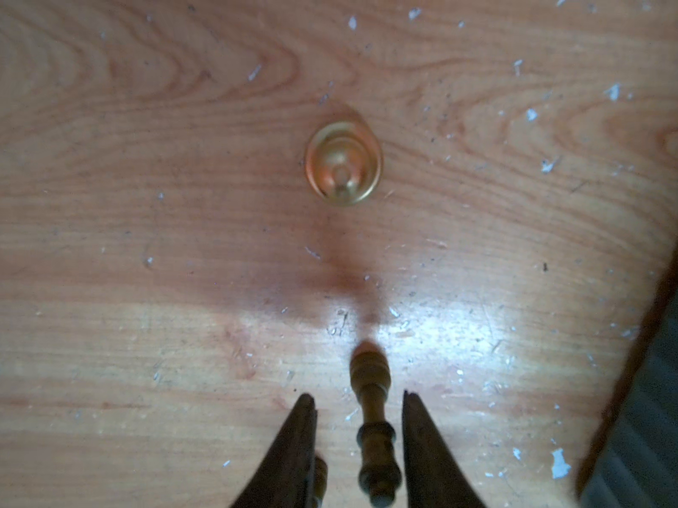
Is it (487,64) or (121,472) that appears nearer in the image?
(487,64)

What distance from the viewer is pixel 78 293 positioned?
115 millimetres

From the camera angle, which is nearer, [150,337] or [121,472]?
[150,337]

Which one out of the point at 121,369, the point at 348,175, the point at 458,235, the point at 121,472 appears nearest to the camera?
the point at 348,175

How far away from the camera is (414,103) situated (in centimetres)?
9.0

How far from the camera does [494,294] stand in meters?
0.11

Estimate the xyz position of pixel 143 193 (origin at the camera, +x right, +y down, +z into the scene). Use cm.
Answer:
(-6.7, -2.0, 10.2)

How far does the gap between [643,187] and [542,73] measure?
0.184 ft

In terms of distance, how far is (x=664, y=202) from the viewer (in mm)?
98

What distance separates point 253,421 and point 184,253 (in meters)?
0.08

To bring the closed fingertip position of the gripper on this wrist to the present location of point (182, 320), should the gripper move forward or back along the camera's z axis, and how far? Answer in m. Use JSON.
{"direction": "forward", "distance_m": 0.022}

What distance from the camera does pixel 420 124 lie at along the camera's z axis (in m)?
0.09

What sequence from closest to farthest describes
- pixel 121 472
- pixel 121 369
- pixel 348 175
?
pixel 348 175
pixel 121 369
pixel 121 472

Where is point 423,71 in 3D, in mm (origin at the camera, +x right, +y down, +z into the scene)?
(27, -54, 87)

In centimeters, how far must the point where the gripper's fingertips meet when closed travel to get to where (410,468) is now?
2.4

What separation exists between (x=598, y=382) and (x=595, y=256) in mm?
60

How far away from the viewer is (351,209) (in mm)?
102

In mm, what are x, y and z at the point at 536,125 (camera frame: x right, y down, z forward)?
(66, -40, 91)

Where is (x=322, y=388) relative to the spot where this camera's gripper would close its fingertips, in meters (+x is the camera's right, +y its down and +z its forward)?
(-0.012, 0.007, 0.031)

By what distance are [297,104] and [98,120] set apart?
0.211ft

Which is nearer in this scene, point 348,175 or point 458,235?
point 348,175

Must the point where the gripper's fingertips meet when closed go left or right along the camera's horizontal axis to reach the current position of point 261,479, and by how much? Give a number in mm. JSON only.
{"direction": "left", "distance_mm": 22}

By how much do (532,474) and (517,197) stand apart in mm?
137

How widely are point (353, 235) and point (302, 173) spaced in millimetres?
27

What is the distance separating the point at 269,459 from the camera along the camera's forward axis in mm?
69

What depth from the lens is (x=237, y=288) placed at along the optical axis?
0.11 m

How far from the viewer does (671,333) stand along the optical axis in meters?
0.10
